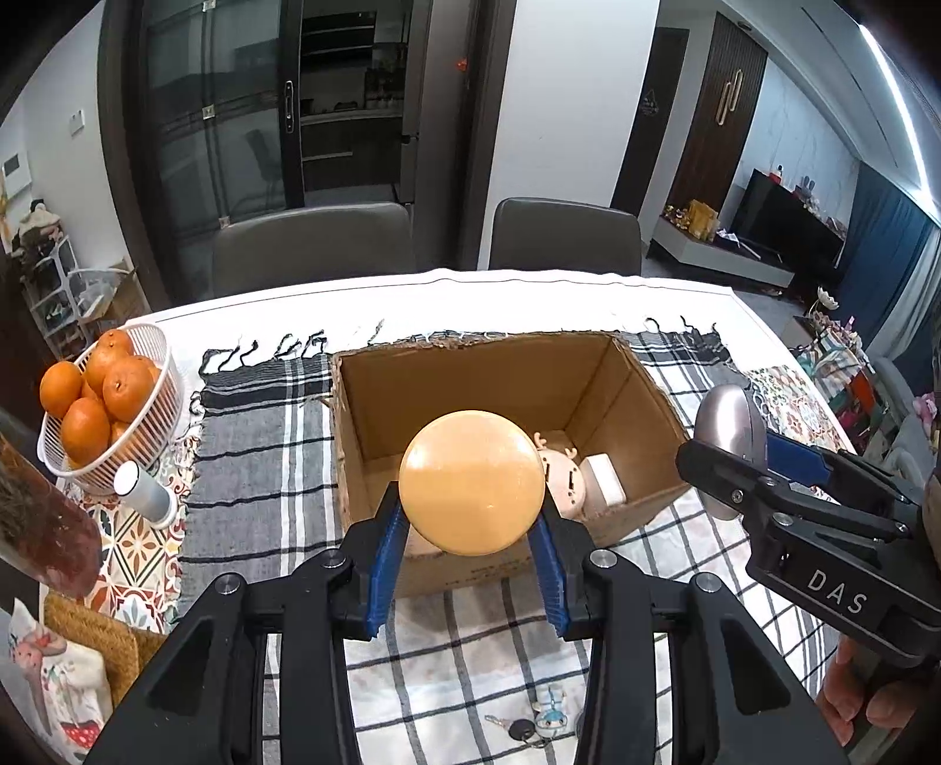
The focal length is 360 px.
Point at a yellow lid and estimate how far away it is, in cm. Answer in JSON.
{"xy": [471, 482], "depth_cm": 8.9}
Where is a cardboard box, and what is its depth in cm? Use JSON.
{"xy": [580, 389], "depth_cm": 34.2}
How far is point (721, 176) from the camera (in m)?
1.943
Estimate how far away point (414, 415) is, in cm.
30.9
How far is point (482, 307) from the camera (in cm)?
54.2
